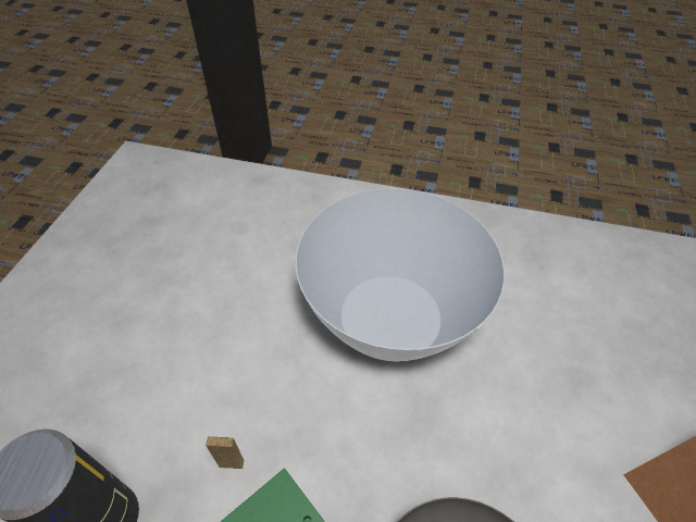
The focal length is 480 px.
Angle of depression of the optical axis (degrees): 50 deg
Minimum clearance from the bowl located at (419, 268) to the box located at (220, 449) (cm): 12 centimeters
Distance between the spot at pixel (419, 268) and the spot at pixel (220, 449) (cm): 28 centimeters
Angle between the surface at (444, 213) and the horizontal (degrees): 74 deg
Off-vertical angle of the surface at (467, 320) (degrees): 25 deg
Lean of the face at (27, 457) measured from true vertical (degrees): 90 deg
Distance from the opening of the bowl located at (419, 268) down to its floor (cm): 10 centimeters
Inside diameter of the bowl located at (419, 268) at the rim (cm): 19 centimeters
